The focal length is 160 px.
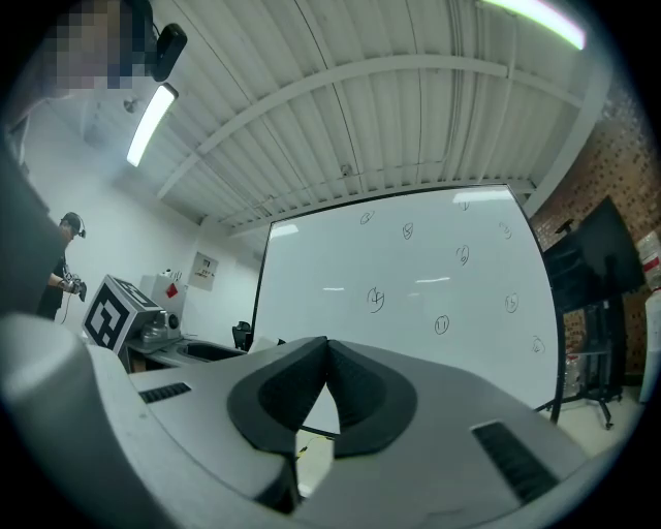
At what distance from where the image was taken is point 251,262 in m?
3.173

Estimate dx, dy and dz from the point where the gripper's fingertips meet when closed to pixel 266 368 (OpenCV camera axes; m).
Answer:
(-0.023, -0.002, -0.043)

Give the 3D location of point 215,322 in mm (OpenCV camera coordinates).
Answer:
(-1914, 1038, 2194)

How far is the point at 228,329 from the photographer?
2406 millimetres

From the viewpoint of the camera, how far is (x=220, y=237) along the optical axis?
2.499 meters

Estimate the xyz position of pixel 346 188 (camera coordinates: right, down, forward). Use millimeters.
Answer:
(223, -941, 1915)

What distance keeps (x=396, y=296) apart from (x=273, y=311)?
0.455m

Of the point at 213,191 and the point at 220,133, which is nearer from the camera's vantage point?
the point at 220,133

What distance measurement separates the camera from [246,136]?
1.229 m

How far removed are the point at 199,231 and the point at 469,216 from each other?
318.2cm

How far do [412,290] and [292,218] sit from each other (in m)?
0.609

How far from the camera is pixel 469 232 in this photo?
0.437 metres

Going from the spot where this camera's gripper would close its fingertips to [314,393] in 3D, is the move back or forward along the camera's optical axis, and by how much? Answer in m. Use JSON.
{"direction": "back", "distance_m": 0.026}

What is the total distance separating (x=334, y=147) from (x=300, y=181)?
0.607m

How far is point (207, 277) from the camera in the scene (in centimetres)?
217.8

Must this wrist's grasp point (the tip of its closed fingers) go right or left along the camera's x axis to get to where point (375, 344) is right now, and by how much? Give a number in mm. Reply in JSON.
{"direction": "right", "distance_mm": 144}

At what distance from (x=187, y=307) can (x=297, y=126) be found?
2729 millimetres

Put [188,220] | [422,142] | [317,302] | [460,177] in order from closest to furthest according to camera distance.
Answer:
[317,302]
[422,142]
[460,177]
[188,220]

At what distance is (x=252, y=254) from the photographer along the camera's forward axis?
10.593 feet

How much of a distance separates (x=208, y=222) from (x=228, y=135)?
1.654 metres

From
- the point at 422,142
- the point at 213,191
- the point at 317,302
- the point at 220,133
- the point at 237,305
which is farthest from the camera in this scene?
the point at 237,305

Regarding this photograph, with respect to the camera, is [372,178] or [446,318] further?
[372,178]

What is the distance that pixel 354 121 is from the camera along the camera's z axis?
114.2 cm

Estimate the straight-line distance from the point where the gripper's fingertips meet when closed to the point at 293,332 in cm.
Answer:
47.7

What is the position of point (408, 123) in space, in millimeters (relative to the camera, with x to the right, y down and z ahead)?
(742, -1291, 1090)

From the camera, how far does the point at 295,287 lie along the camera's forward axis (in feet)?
1.939
